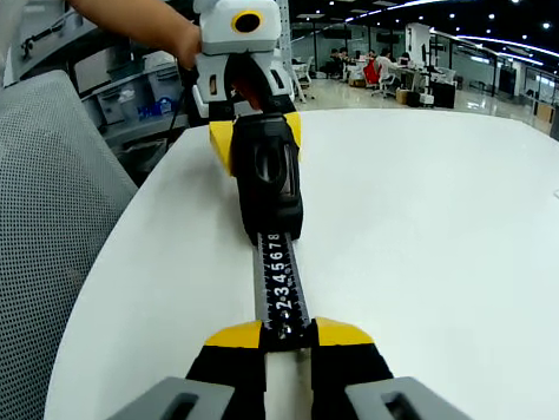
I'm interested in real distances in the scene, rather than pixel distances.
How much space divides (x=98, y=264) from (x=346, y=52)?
6.61m

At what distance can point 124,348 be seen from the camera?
11.6cm

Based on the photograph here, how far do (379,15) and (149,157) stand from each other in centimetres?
647.6

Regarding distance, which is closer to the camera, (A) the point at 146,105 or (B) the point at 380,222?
(B) the point at 380,222

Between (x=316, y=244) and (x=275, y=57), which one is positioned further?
(x=275, y=57)

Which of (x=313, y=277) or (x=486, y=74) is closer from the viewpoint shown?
(x=313, y=277)

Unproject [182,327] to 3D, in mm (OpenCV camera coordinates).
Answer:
(-60, 72, 132)

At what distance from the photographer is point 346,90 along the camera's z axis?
4609 millimetres

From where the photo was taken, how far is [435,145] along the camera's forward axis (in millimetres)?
338

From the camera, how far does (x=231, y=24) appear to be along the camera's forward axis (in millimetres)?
177

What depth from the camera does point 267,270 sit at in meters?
0.15

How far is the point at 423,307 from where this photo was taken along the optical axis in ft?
0.41

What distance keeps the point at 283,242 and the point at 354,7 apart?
6869 mm

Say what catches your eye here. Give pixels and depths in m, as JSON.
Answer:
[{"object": "blade", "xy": [278, 280], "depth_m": 0.145}, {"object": "case", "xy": [267, 182], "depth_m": 0.164}]

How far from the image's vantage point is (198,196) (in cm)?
26.1

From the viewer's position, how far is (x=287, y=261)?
0.16 metres

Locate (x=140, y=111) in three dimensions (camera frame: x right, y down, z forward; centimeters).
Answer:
(-69.1, -47.9, 103.0)

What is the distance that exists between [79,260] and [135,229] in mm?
71
